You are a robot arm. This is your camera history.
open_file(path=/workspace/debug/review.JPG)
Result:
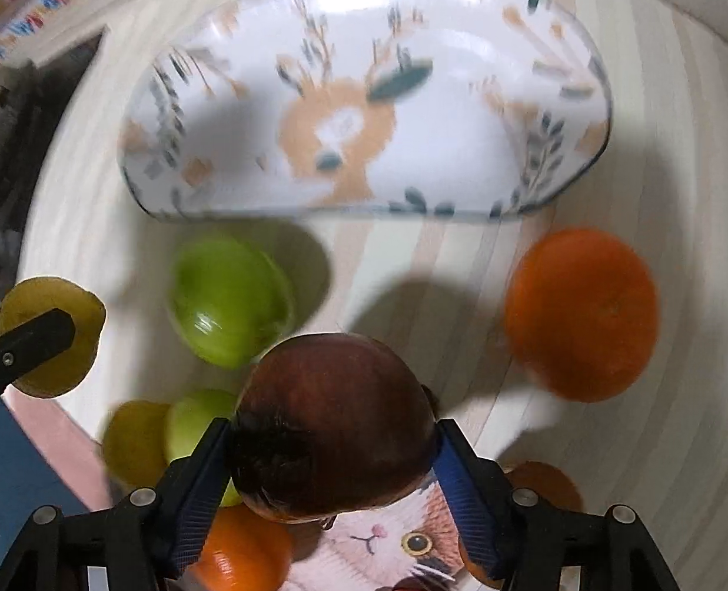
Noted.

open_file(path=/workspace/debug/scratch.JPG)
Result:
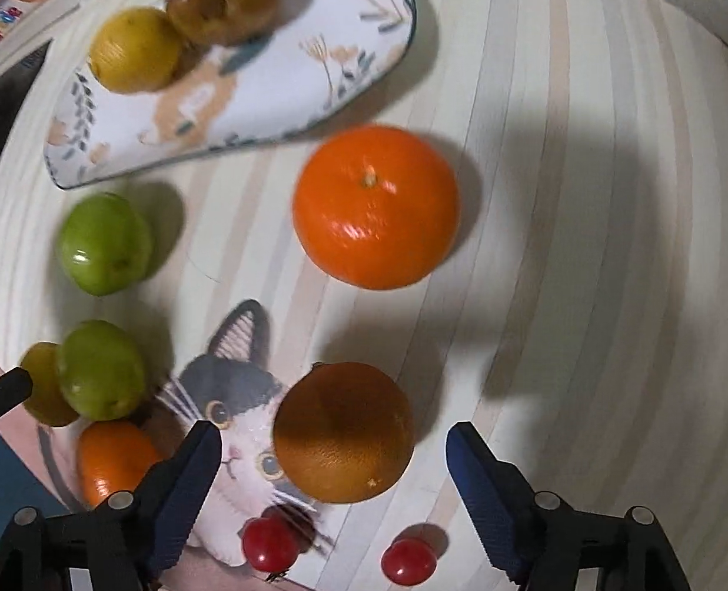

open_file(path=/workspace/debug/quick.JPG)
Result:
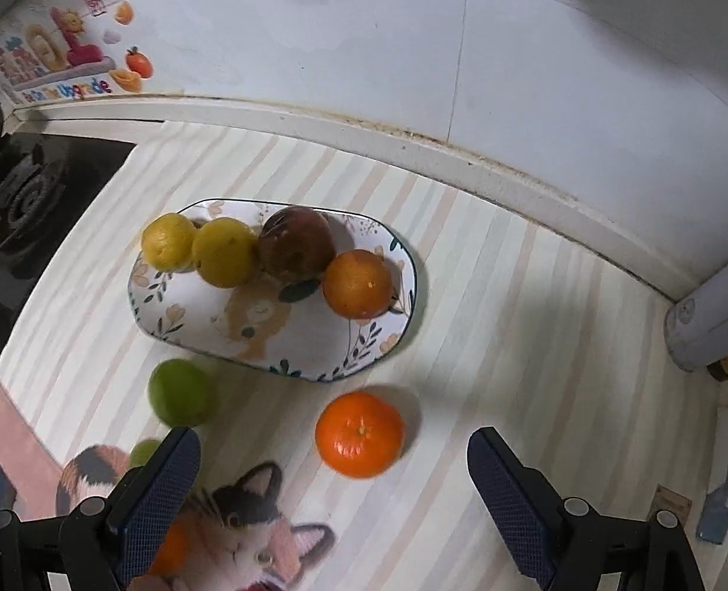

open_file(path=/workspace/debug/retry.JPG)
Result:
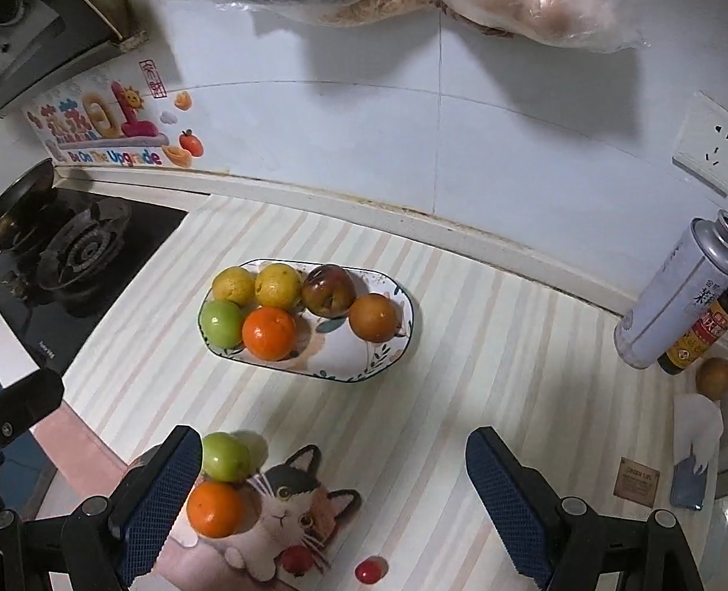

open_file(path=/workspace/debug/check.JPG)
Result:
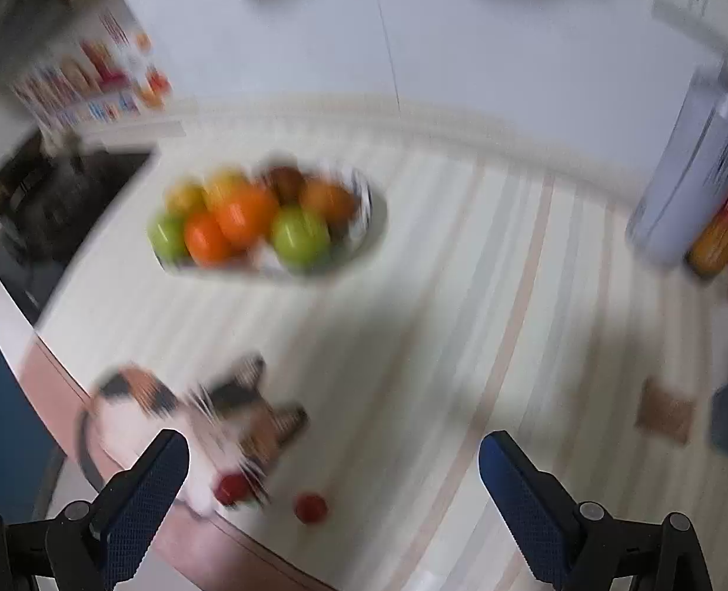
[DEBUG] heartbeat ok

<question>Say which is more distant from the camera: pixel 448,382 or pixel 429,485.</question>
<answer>I think pixel 448,382.</answer>
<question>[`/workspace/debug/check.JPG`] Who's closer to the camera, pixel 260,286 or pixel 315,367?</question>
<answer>Pixel 315,367 sits closer.</answer>
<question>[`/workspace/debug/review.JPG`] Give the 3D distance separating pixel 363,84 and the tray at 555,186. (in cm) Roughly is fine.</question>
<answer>Somewhere around 11 centimeters.</answer>
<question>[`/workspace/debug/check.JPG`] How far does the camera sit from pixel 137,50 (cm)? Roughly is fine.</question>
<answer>Its depth is about 43 centimeters.</answer>
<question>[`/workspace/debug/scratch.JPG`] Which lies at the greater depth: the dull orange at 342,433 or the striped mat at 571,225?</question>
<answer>It would be the striped mat.</answer>
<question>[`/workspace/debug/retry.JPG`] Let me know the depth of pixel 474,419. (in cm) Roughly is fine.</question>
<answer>The depth is 38 centimeters.</answer>
